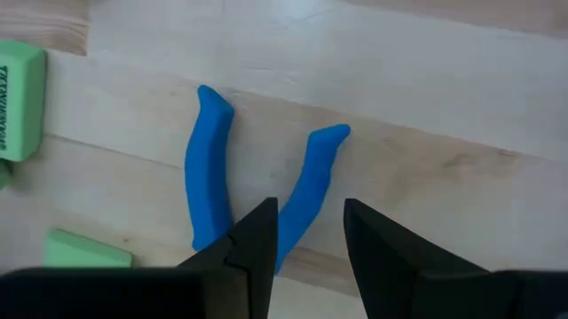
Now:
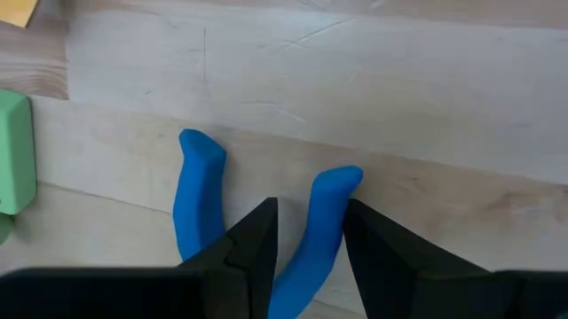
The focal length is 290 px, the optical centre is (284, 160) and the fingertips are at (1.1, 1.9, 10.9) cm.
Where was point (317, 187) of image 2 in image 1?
[311, 143]
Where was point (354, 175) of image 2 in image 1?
[343, 132]
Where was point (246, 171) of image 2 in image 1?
[249, 128]
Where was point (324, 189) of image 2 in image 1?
[317, 145]
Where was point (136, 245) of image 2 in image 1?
[138, 197]
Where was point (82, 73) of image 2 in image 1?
[105, 32]
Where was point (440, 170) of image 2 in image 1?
[408, 133]
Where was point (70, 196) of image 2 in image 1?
[75, 148]
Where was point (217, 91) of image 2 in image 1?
[230, 57]
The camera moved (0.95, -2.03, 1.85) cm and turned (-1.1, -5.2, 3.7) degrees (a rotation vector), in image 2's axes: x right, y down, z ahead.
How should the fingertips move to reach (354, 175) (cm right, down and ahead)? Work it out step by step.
Match in image 1: (343, 132)
Lens distortion: small
Corrected for the turn = (343, 132) rotated by (1.1, 5.2, -3.7) degrees = (369, 121)
Shift in y = 121 - 175 = -54 px
Pixels from centre = 121 - 160 = -39 px
Depth = (focal length * move down - pixels from centre * move ahead) / shift = (290 * (-2.03) - (-39) * 1.85) / (-54) = (-588.7 - (-72.15)) / (-54) = -516.55 / (-54) = 9.6 cm
Right of the camera = (x - centre x) * depth / focal length = (354 - 284) * 9.6 / 290 = 2.3 cm
Down from the camera = (y - centre y) * depth / focal length = (175 - 160) * 9.6 / 290 = 0.5 cm
Offset = (right, down, depth) - fingertips = (2.3, 0.5, 9.6) - (1.1, 1.9, 10.9) = (1.2, -1.4, -1.3) cm
Between the fingers? maybe
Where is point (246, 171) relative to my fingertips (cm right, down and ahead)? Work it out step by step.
Match in image 1: (249, 128)
Lens distortion: small
Corrected for the turn = (249, 128) rotated by (1.1, 5.2, -3.7) degrees = (273, 124)
Shift in y = 124 - 171 = -47 px
Pixels from centre = 124 - 160 = -36 px
Depth = (focal length * move down - pixels from centre * move ahead) / shift = (290 * (-2.03) - (-36) * 1.85) / (-47) = (-588.7 - (-66.6)) / (-47) = -522.1 / (-47) = 11.1 cm
Right of the camera = (x - centre x) * depth / focal length = (246 - 284) * 11.1 / 290 = -1.5 cm
Down from the camera = (y - centre y) * depth / focal length = (171 - 160) * 11.1 / 290 = 0.4 cm
Offset = (right, down, depth) - fingertips = (-1.5, 0.4, 11.1) - (1.1, 1.9, 10.9) = (-2.6, -1.5, 0.2) cm
Between the fingers? maybe
